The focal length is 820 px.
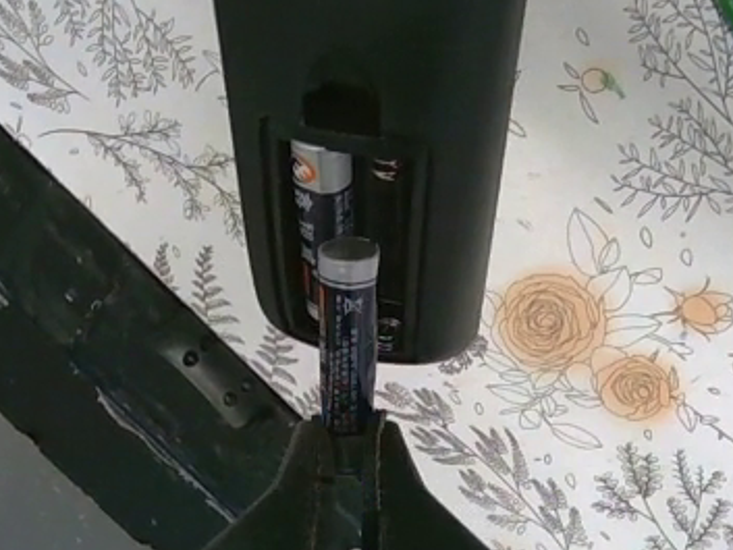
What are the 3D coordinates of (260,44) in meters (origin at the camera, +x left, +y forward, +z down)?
(0.015, 0.121, -0.033)

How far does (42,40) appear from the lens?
0.324 m

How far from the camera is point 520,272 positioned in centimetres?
30.4

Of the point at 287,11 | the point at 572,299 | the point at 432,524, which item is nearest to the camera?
the point at 432,524

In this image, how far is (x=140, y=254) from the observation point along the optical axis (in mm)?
344

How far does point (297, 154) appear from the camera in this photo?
0.131m

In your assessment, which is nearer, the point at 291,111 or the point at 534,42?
the point at 291,111

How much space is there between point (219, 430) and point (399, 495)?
0.274 metres

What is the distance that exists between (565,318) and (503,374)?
0.110 ft

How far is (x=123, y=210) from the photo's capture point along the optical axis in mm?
340

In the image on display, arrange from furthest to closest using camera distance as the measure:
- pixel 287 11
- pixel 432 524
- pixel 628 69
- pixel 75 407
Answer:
pixel 75 407 → pixel 628 69 → pixel 287 11 → pixel 432 524

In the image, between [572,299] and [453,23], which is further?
[572,299]

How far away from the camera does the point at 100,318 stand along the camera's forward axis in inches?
14.28

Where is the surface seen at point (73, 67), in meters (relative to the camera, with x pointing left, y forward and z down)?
(0.115, 0.324, -0.081)

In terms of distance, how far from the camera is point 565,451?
0.322 metres

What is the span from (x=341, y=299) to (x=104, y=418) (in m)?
0.286

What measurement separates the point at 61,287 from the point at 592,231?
22.9cm

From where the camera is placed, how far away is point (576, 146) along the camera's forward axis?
0.284 metres

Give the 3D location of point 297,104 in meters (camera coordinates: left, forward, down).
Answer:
(0.010, 0.125, -0.025)

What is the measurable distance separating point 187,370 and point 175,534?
0.301 ft

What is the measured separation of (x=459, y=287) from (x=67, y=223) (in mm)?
253

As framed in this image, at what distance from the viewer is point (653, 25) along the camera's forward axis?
0.266 metres
